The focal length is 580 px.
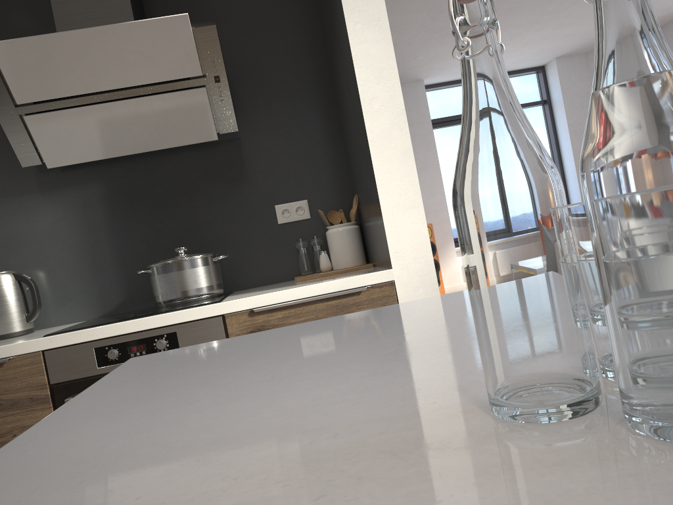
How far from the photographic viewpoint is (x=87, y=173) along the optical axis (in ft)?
8.25

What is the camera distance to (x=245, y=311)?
1.98 metres

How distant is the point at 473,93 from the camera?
341mm

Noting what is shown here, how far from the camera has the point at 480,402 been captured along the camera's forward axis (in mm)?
386

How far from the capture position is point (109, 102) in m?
2.31

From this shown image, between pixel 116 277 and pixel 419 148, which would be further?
pixel 419 148

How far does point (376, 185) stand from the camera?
203cm

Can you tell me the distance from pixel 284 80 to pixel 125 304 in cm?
121

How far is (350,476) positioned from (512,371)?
11 centimetres

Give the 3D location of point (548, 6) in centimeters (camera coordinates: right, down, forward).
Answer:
(222, -257, 609)

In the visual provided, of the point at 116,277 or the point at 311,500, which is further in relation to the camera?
the point at 116,277

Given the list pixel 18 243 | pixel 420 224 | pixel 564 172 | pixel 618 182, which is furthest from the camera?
pixel 564 172

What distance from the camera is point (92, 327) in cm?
196

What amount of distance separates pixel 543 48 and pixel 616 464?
27.5 ft

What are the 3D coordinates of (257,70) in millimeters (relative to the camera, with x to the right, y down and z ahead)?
(-352, -810, 2588)

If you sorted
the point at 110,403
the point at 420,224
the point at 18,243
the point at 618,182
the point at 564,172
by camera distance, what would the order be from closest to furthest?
1. the point at 618,182
2. the point at 110,403
3. the point at 420,224
4. the point at 18,243
5. the point at 564,172

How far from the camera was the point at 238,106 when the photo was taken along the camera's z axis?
2578mm

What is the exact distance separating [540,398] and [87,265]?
8.17ft

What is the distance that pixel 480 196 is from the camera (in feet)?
1.08

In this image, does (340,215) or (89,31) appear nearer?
(89,31)

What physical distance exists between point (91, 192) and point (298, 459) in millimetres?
2435

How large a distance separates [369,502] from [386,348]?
0.36 metres

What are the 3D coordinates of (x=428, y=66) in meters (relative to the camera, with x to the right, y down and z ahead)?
(1.18, -2.39, 7.48)
